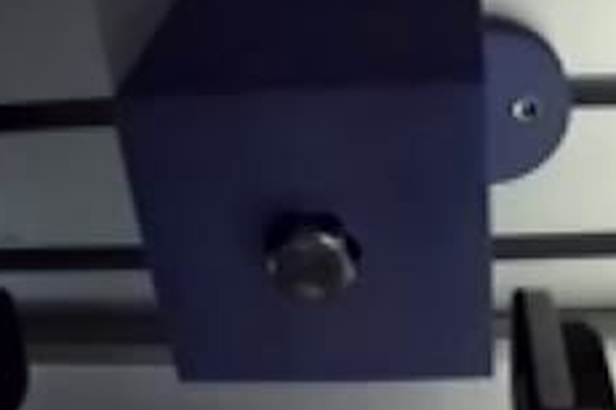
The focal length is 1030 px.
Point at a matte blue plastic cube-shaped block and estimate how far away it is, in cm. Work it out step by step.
Pixel: (300, 99)
Opposite edges: (131, 182), (483, 170)
Span in pixels = sqrt((483 - 131)^2 + (182 - 170)^2) = 352 px
Real span ≈ 7.2 cm
Depth = focal length * real span / span in pixels = 1030 * 7.2 / 352 = 21.1 cm
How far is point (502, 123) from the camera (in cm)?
26.1
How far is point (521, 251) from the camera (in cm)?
30.1
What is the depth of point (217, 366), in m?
0.231
